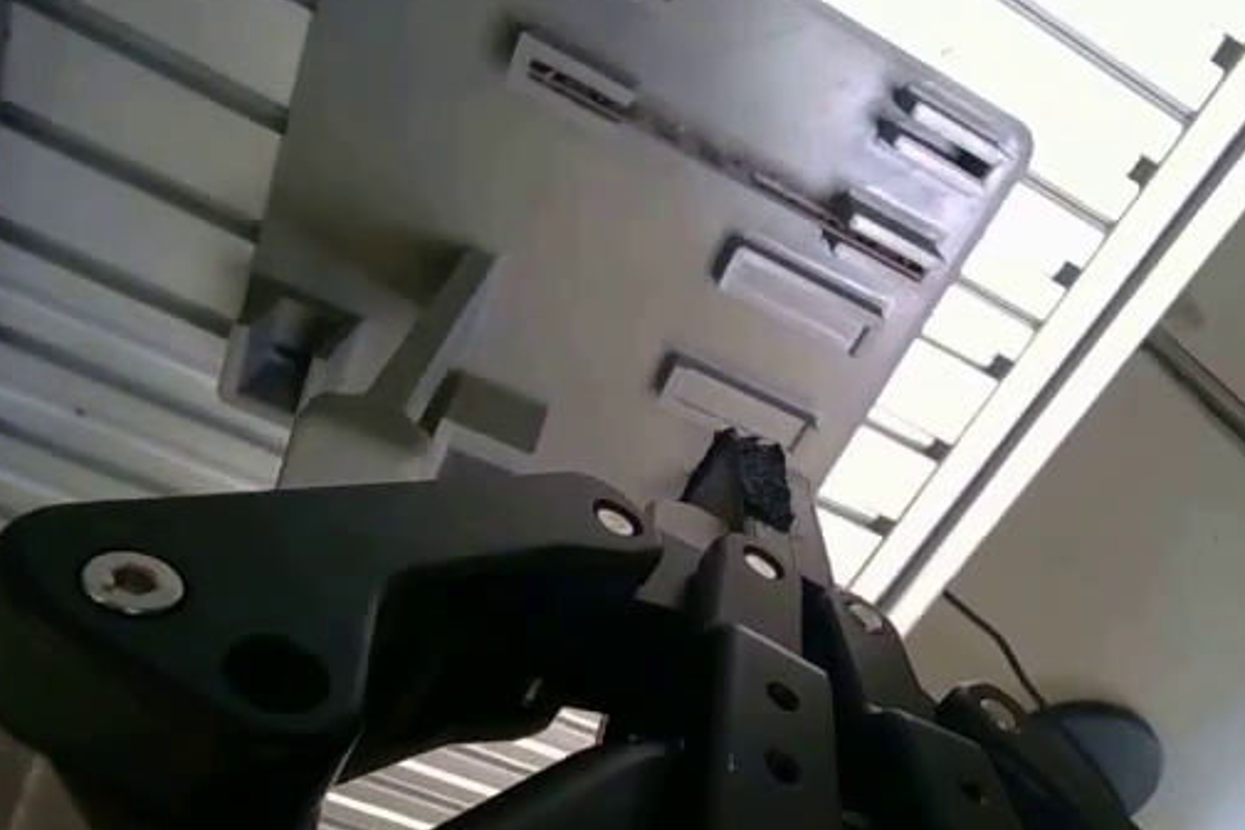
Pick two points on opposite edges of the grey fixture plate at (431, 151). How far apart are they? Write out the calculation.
Actual size ≈ 21.6 cm
Edge pixels: (302, 72), (921, 323)
Size in pixels = sqrt((921 - 302)^2 + (323 - 72)^2) = 668 px
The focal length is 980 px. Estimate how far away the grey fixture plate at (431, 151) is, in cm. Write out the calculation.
Depth = focal length * actual size / size in pixels = 980 * 21.6 / 668 = 31.7 cm
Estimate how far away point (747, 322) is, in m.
0.343
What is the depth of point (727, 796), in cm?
7.6
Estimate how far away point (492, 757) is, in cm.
46.6
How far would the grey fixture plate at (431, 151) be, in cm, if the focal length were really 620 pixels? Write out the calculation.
Depth = focal length * actual size / size in pixels = 620 * 21.6 / 668 = 20.0 cm
